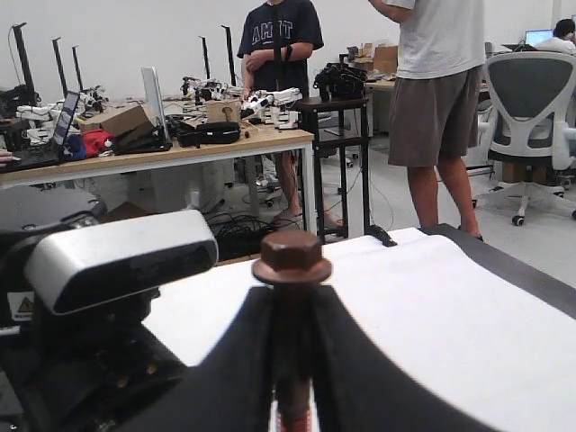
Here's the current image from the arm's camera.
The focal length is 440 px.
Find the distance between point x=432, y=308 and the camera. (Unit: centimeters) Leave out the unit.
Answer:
58.7
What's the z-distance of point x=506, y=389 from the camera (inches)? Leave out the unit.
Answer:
17.5
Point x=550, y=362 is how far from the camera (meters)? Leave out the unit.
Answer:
0.475
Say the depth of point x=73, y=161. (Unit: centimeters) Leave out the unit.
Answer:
169.9
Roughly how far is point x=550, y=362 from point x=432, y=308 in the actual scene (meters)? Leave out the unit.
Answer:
0.146
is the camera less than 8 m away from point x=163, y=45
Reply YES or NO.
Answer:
YES
